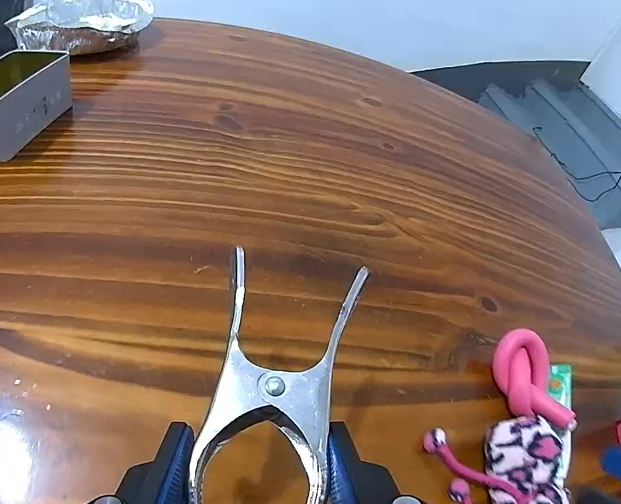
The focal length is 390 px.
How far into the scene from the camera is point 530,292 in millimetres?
345

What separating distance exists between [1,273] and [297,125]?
0.299m

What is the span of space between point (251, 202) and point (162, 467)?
224 mm

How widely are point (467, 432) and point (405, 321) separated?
8.6cm

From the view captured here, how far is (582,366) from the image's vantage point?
312mm

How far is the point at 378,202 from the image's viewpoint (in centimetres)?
33.9

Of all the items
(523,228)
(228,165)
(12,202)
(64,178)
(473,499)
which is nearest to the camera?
(473,499)

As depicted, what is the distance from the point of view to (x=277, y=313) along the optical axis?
0.229m

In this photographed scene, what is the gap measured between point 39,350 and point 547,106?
2.130 m

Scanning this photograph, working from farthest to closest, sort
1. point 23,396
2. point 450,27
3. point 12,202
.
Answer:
point 450,27 > point 12,202 > point 23,396

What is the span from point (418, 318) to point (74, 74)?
0.434 meters

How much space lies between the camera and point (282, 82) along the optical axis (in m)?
0.449

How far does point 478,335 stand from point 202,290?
0.205 m

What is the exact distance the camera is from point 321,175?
33.7 centimetres

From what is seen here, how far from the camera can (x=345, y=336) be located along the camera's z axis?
0.235m

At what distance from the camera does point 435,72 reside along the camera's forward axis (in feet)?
5.769

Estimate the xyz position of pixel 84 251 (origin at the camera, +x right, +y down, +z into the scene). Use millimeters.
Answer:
(-138, -6, 213)

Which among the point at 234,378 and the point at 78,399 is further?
the point at 78,399

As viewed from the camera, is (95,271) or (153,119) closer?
(95,271)

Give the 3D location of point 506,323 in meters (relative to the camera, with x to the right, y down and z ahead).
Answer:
(0.169, 0.053, 0.300)

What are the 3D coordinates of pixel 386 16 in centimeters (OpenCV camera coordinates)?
(37.8, -111.0, 155.8)

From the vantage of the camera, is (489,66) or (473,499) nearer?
(473,499)

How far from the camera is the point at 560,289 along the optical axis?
1.240 ft
